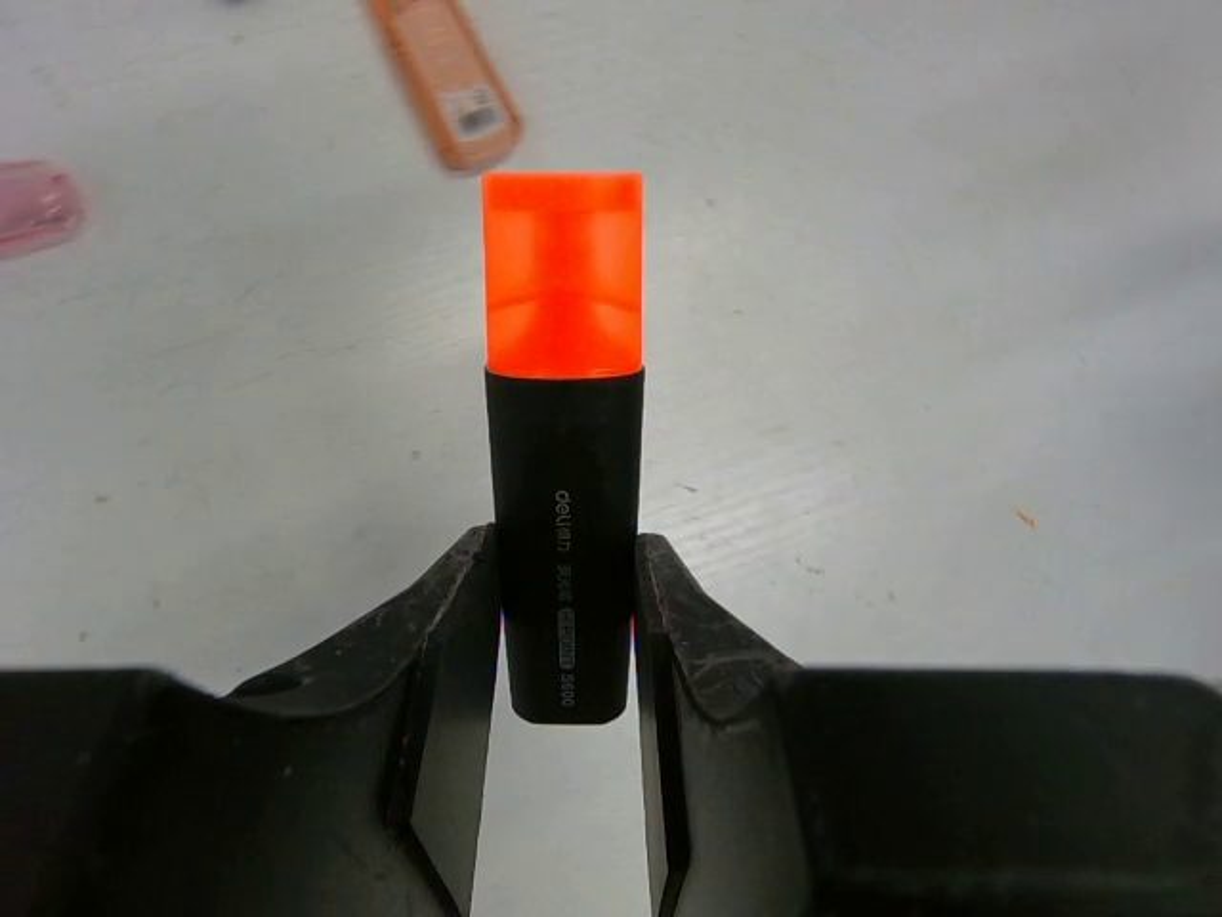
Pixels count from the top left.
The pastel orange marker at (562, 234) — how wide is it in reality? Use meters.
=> 0.026 m
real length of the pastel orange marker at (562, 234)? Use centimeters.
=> 10.1 cm
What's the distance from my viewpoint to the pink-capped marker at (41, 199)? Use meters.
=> 0.212 m
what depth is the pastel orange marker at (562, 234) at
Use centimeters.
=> 11.7 cm
